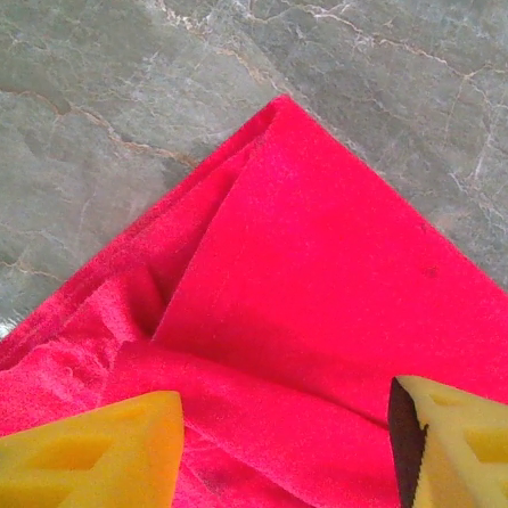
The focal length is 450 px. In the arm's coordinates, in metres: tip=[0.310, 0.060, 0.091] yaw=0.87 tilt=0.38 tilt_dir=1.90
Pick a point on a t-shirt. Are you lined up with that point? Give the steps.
T-shirt: pixel (353, 303)
Spot straight below the gripper: (247, 309)
Gap right in the image ~ 0.042 m
Gap up in the image ~ -0.001 m
Image right, in the arm's axes = (cos(yaw), sin(yaw)) = (cos(0.87), sin(0.87)) = (0.645, 0.764)
Image up, in the arm's axes = (-sin(yaw), cos(yaw)) = (-0.764, 0.645)
Move = gap right * image right + gap up * image up = 0.042 * (0.645, 0.764) + (-0.001) * (-0.764, 0.645) = (0.028, 0.031) m
New position = tip + move = (0.310, 0.060) + (0.028, 0.031) = (0.338, 0.091) m
Length of the move = sqrt(0.028**2 + 0.031**2) = 0.042 m
Lined up (within 0.02 m)? 0.042 >= 0.02, so no
